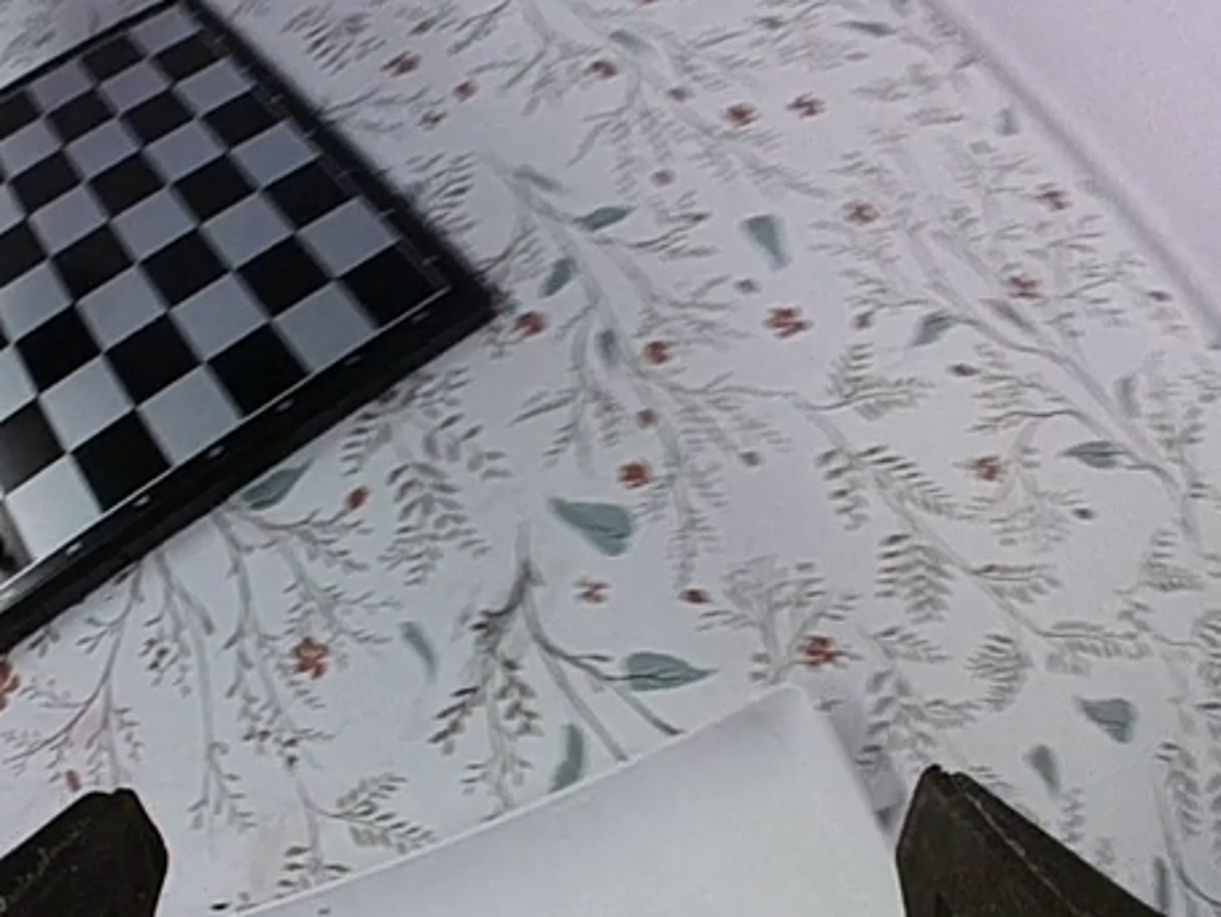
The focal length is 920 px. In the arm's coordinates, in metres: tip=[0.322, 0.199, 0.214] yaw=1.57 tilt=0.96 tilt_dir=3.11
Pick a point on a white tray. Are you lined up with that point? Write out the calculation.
White tray: pixel (703, 888)
Where the gripper would land if lowered vertically: (501, 854)
Error right in the image ≈ 0.067 m
Error up in the image ≈ -0.015 m
Image right, in the arm's axes = (cos(yaw), sin(yaw)) = (cos(1.57), sin(1.57)) = (0.001, 1.000)
Image up, in the arm's axes = (-sin(yaw), cos(yaw)) = (-1.000, 0.001)
Move = error right × image right + error up × image up = 0.067 × (0.001, 1.000) + (-0.015) × (-1.000, 0.001) = (0.015, 0.067) m
Goal = tip + move = (0.322, 0.199) + (0.015, 0.067) = (0.337, 0.266) m
Distance to move = √(0.015² + 0.067²) = 0.069 m
Lined up (within 0.02 m)? 0.069 ≥ 0.02, so no
